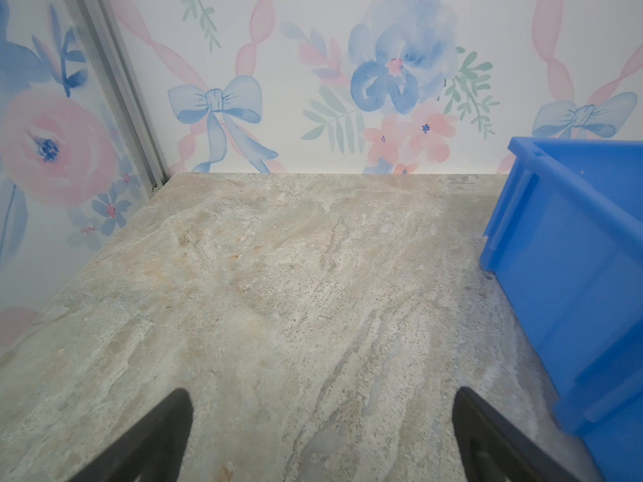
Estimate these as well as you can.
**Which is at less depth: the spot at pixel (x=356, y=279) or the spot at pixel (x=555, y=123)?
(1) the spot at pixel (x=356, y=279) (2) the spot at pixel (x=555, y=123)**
1

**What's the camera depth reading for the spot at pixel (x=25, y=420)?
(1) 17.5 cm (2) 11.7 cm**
1

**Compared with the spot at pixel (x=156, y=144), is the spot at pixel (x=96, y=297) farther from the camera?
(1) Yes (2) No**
2

